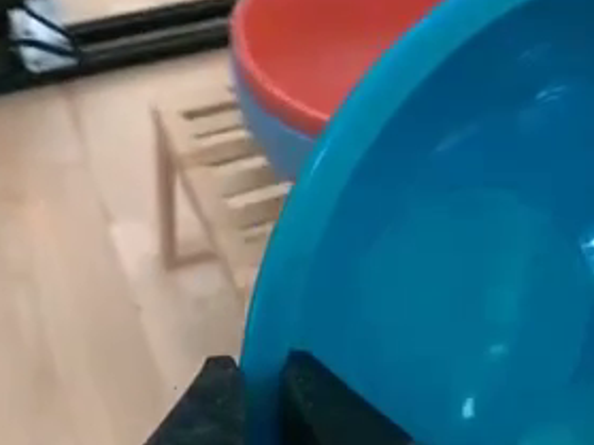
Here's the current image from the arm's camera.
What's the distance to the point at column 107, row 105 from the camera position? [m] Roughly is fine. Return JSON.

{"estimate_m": 0.70}

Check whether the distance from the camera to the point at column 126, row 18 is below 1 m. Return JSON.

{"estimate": true}

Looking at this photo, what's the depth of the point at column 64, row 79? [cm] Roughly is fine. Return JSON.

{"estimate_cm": 71}

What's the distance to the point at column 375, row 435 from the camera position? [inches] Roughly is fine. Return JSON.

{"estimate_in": 3}

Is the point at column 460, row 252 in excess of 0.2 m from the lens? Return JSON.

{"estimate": false}

